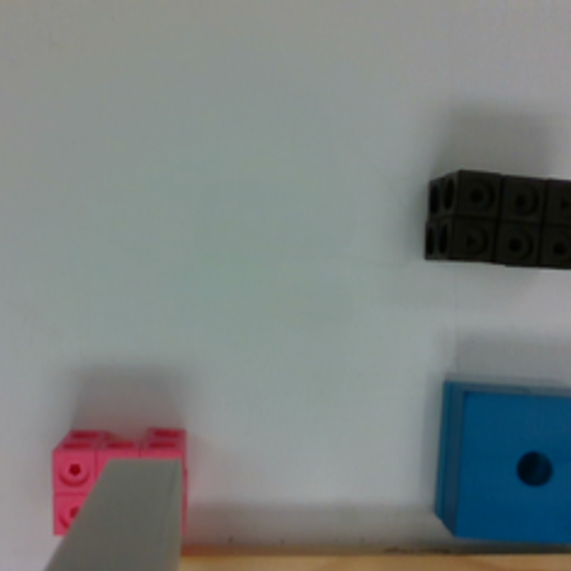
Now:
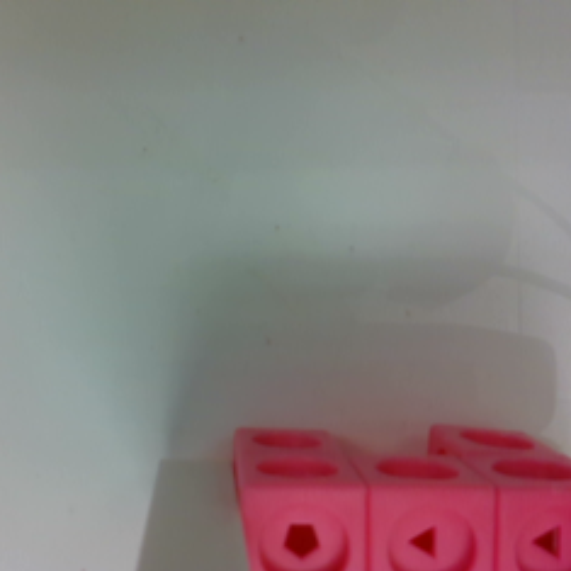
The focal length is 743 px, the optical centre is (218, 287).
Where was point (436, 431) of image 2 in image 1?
[149, 429]
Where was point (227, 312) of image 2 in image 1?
[65, 383]
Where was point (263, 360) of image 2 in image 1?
[80, 403]
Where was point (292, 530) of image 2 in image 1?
[72, 466]
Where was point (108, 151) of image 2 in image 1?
[16, 320]
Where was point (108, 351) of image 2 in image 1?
[17, 399]
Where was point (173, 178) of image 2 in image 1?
[42, 330]
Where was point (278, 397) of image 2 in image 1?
[86, 417]
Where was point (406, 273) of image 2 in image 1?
[137, 367]
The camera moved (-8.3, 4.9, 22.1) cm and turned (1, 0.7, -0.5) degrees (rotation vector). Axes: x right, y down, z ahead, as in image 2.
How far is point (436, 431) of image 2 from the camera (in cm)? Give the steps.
In image 1: (149, 429)
Lens distortion: small
Without the rotation = (149, 429) rotated by (-1, -0.7, 0.5) degrees = (138, 442)
Shift in x = 138 - 436 = -298 px
Pixels from centre = 138 - 218 = -80 px
Depth = (focal length * move right - pixels from centre * move ahead) / shift = (743 * (-8.3) - (-80) * 22.1) / (-298) = (-6166.9 - (-1768)) / (-298) = -4398.9 / (-298) = 14.8 cm
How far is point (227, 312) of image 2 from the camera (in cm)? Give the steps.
In image 1: (65, 383)
Lens distortion: small
Without the rotation = (65, 383) rotated by (-1, -0.7, 0.5) degrees = (54, 395)
Shift in x = 54 - 227 = -173 px
Pixels from centre = 54 - 218 = -164 px
Depth = (focal length * move right - pixels from centre * move ahead) / shift = (743 * (-8.3) - (-164) * 22.1) / (-173) = (-6166.9 - (-3624.4)) / (-173) = -2542.5 / (-173) = 14.7 cm
